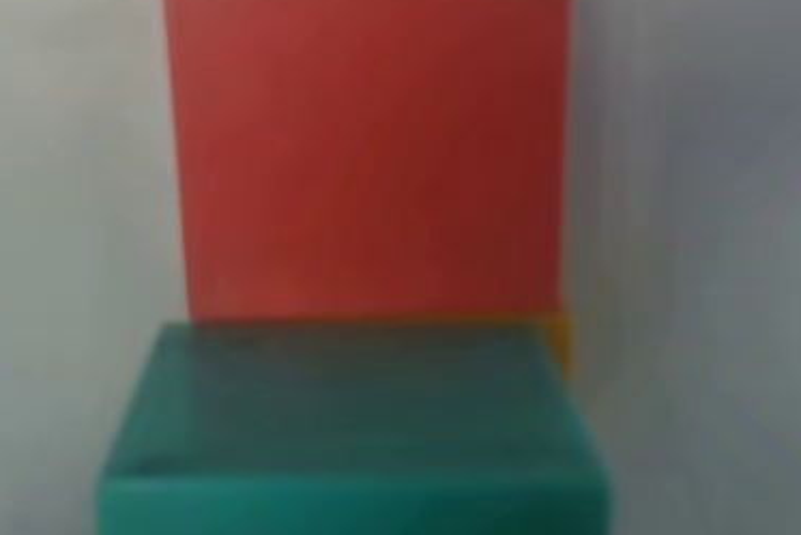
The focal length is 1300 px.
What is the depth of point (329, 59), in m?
0.14
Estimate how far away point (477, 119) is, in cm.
14.0
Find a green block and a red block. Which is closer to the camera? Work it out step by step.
Green block: pixel (353, 516), depth ≈ 10.0 cm
Red block: pixel (370, 65), depth ≈ 13.8 cm
Compare the depths: 10.0 < 13.8
Closer to the camera: green block
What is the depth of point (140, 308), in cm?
17.7
